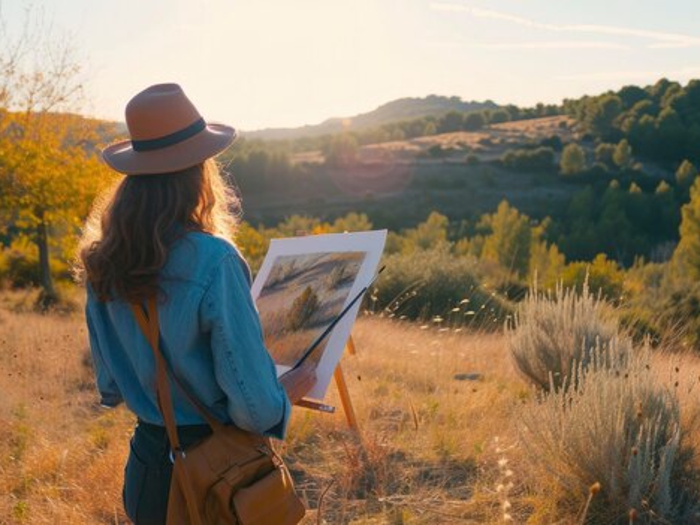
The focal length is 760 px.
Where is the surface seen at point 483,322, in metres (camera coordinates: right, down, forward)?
(1.91, 0.85, 10.76)

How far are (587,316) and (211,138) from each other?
13.6 ft

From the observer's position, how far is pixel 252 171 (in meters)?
71.0

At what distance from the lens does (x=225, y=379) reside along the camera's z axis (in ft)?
6.32

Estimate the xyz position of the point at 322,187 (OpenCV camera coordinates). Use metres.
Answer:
(-2.65, -7.22, 73.76)

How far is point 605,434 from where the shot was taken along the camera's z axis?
3.46 meters

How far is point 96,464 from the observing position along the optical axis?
4.65 m

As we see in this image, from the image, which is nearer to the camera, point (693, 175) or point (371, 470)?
point (371, 470)

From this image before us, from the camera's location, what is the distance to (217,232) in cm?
208

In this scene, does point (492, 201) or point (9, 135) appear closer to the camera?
point (9, 135)

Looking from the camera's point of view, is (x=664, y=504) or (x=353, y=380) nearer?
(x=664, y=504)

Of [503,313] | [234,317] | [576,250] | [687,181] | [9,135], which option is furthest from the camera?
[687,181]

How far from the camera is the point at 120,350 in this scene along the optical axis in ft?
7.24

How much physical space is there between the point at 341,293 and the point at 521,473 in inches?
61.2

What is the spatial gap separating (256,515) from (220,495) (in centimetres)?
11

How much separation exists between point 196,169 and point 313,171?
2998 inches

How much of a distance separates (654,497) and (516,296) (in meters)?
16.6

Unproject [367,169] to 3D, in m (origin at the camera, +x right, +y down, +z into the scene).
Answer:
(1.81, -9.70, 79.58)

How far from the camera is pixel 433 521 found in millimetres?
3815

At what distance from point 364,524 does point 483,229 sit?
49459 mm

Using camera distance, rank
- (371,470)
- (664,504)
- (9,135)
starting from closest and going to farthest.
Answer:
(664,504)
(371,470)
(9,135)

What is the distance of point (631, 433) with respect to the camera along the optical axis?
3.60m

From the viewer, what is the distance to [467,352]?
26.3 feet
